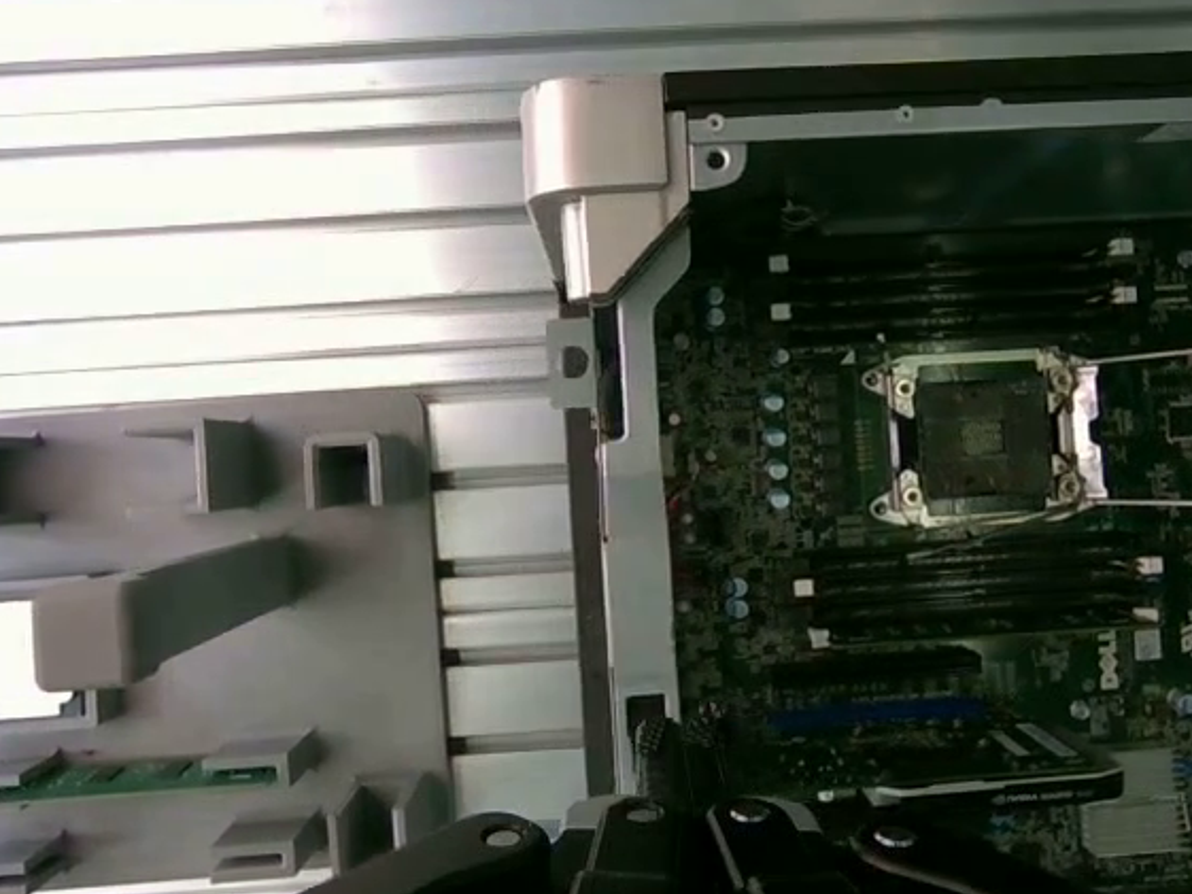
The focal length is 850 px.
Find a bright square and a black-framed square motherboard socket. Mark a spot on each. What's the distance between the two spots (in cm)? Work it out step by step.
Bright square: pixel (5, 655), depth ≈ 35.3 cm
Black-framed square motherboard socket: pixel (972, 436), depth ≈ 36.3 cm
Difference in the image plane ≈ 42.3 cm
Depth difference = 36.3 − 35.3 = 1.0 cm
Straight-line distance = √(difference in the image plane² + depth difference²) = √(42.3² + 1.0²) = 42.3 cm
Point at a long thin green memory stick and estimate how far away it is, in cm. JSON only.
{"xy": [122, 771], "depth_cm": 35.5}
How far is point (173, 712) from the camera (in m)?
0.368
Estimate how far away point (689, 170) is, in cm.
21.8
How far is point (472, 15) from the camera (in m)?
0.386
